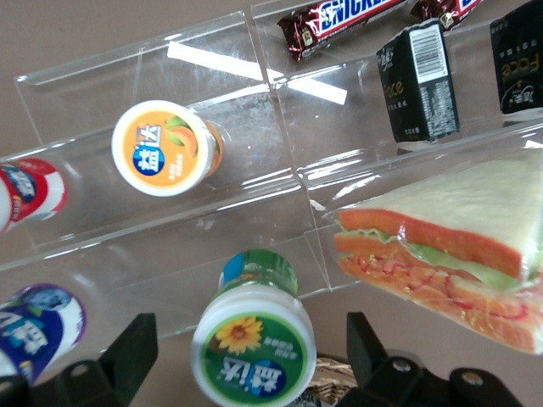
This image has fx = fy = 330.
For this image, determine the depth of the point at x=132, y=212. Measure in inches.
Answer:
Its depth is about 14.0 inches.
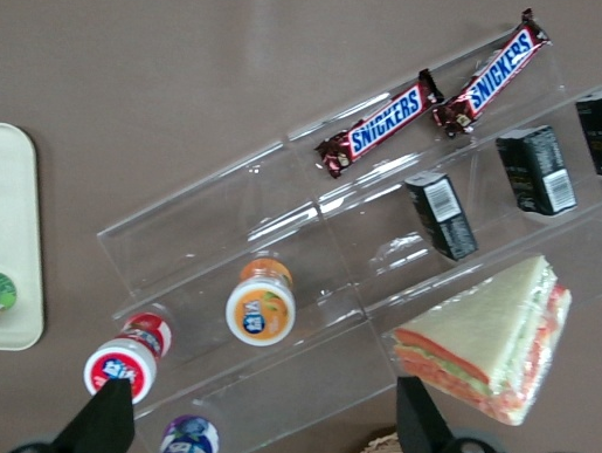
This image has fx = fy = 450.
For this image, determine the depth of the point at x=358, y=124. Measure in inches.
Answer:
Its depth is about 18.0 inches.
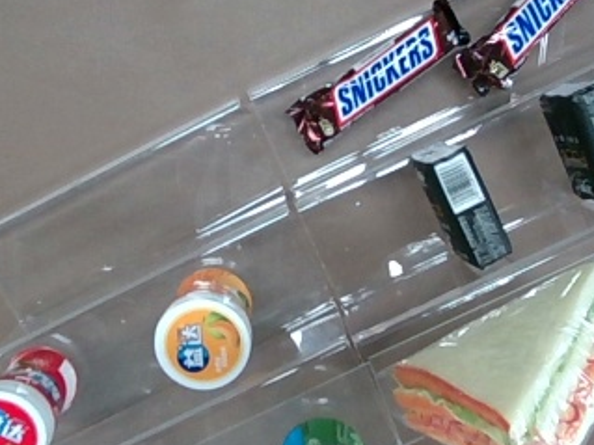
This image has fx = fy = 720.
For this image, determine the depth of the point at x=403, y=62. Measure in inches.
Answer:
Its depth is about 19.9 inches.
